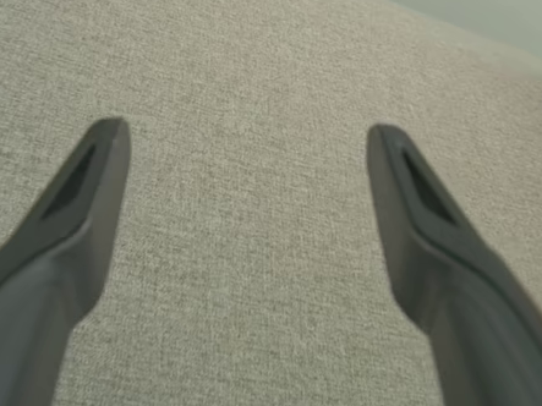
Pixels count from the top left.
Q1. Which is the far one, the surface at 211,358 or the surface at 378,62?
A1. surface at 378,62

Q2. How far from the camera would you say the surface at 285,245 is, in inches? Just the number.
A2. 9.8

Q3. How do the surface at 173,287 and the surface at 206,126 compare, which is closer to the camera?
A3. surface at 173,287

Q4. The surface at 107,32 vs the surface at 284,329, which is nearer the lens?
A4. surface at 284,329

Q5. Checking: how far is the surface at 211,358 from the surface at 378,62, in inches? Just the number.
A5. 9.2

